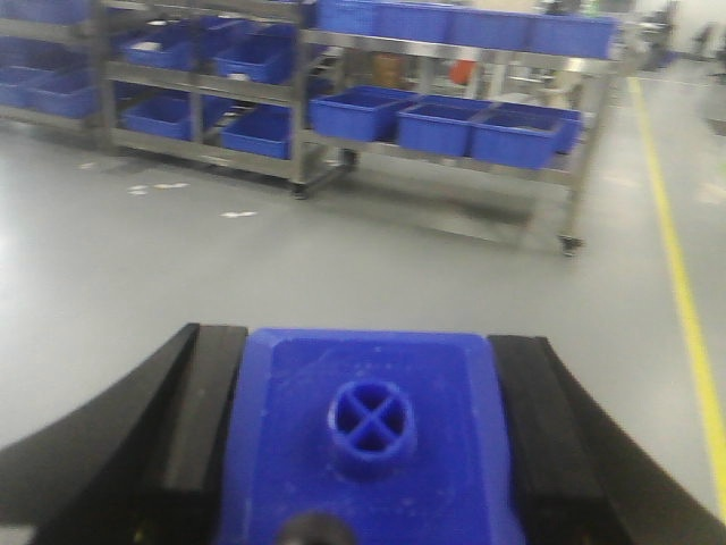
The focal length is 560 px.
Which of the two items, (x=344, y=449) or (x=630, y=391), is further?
(x=630, y=391)

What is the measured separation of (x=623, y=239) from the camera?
93.66 inches

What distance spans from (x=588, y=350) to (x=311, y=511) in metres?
2.049

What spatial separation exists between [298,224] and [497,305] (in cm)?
92.9

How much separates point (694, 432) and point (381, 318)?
1.002 meters

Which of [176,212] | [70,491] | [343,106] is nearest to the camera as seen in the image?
[70,491]

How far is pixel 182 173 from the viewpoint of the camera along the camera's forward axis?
2995mm

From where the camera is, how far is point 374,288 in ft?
7.326

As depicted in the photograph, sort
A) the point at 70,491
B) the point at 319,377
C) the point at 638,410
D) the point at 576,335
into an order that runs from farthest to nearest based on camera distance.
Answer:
the point at 576,335
the point at 638,410
the point at 319,377
the point at 70,491

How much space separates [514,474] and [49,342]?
6.510 feet

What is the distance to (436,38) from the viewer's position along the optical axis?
2245 mm

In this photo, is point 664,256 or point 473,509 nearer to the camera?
point 473,509

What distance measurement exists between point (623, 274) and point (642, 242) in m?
0.165

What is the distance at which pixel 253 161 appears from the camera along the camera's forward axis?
9.325ft

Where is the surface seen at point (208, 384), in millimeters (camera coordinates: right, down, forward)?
(-24, 23, 95)

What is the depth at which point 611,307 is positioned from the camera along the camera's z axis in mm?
2134

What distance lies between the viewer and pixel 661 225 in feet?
8.546

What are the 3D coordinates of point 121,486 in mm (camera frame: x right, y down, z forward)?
(-30, 31, 74)

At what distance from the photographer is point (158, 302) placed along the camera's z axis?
2.066m

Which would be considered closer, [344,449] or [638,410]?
[344,449]

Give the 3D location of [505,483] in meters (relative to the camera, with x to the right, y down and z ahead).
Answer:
(0.023, 0.034, 0.081)

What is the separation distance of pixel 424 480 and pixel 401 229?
2.635 m

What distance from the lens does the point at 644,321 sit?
2038 mm
